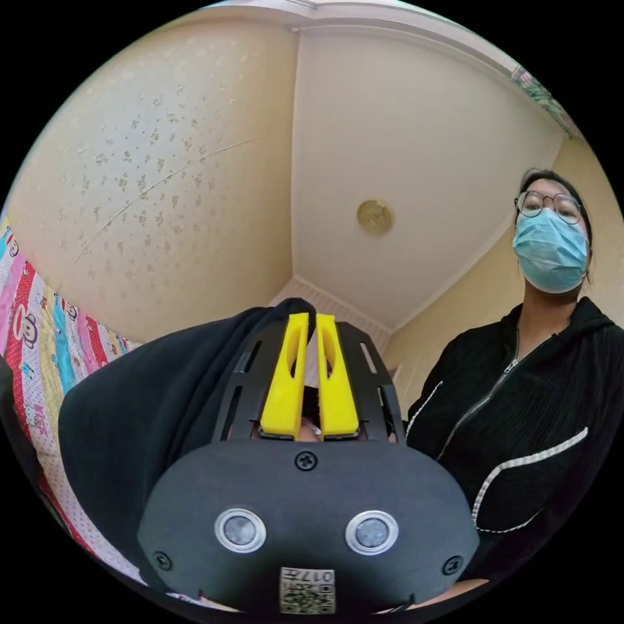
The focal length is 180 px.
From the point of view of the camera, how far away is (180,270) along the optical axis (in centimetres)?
152.5

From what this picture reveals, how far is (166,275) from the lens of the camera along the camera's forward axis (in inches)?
55.09

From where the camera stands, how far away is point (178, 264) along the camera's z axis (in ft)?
4.805

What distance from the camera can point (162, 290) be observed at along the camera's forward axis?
1440mm

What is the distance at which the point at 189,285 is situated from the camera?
173.2 cm
